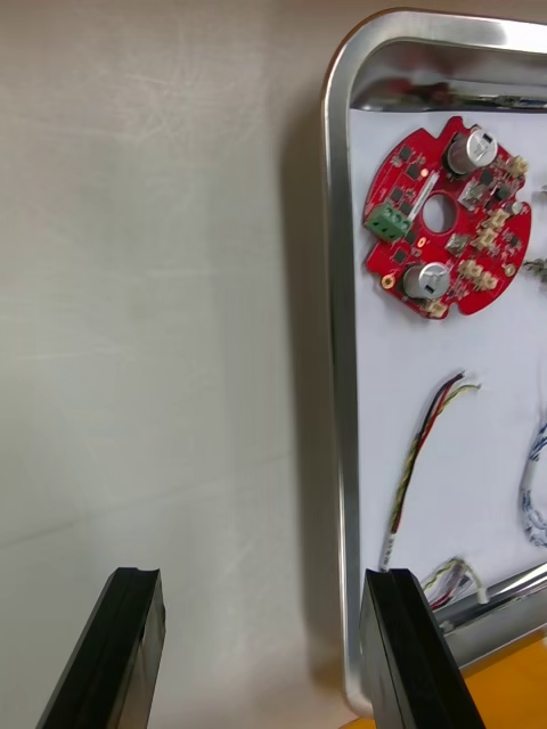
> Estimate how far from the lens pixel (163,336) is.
Looks like 7.3 in.
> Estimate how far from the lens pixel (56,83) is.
Looks like 6.0 in.
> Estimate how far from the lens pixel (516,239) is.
Looks like 8.8 in.
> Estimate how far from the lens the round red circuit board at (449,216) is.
Looks like 8.6 in.
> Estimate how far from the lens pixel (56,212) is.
Looks like 6.3 in.
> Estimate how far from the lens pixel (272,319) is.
Looks like 8.0 in.
